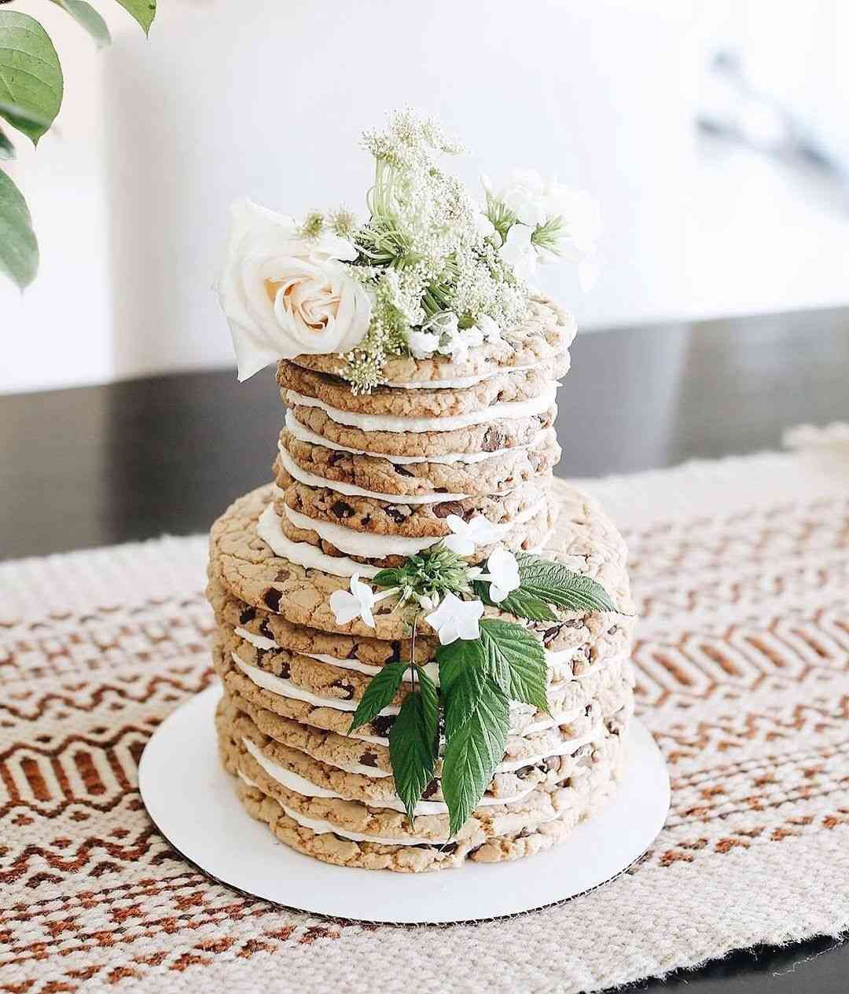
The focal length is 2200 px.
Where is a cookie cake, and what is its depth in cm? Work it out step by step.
Location: (417, 530)
Edges: (405, 112), (428, 863)
Apparent size = √((428 - 405)² + (863 - 112)²) = 751 px
Actual size ≈ 35.9 cm
Depth = focal length × actual size / apparent size = 2200 × 35.9 / 751 = 105.2 cm
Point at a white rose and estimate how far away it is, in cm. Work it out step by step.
Location: (288, 291)
Edges: (232, 206), (331, 351)
Apparent size = √((331 - 232)² + (351 - 206)²) = 176 px
Actual size ≈ 8.1 cm
Depth = focal length × actual size / apparent size = 2200 × 8.1 / 176 = 101.2 cm
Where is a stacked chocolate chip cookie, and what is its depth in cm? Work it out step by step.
Location: (375, 526)
Edges: (387, 867), (439, 355)
Apparent size = √((439 - 387)² + (867 - 355)²) = 515 px
Actual size ≈ 25.2 cm
Depth = focal length × actual size / apparent size = 2200 × 25.2 / 515 = 107.7 cm
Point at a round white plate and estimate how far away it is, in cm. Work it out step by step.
Location: (380, 893)
Edges: (150, 814), (631, 862)
Apparent size = √((631 - 150)² + (862 - 814)²) = 483 px
Actual size ≈ 24.3 cm
Depth = focal length × actual size / apparent size = 2200 × 24.3 / 483 = 110.7 cm
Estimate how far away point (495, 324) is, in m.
1.034
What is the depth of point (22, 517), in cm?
146.5
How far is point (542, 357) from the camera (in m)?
1.047
